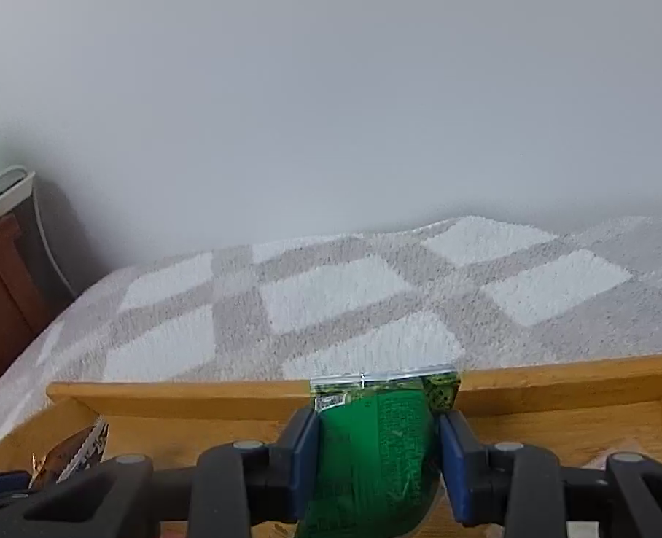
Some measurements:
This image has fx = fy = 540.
the green snack packet at x=379, y=459 range from camera (inches): 5
the green snack packet at x=379, y=459 distance from the surface at x=71, y=393 (inches): 10
which farther the surface at x=4, y=422 vs the surface at x=553, y=463: surface at x=4, y=422
the surface at x=196, y=444 distance from the surface at x=553, y=463 (inches): 8
